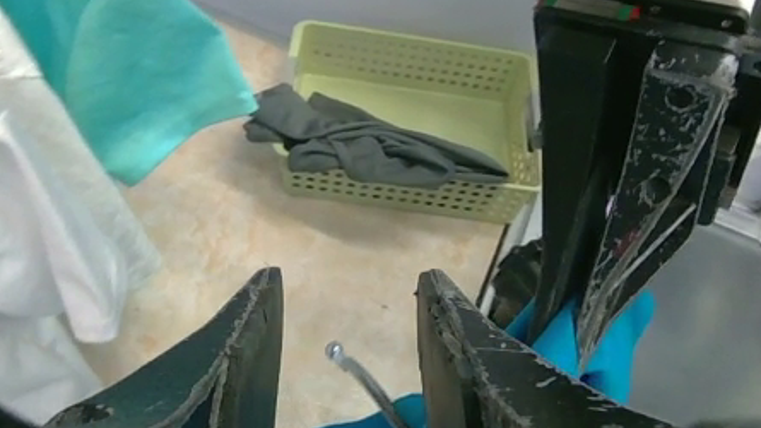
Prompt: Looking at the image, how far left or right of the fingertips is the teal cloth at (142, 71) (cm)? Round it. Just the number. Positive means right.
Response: -13

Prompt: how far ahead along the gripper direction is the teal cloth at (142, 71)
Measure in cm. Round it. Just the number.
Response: 25

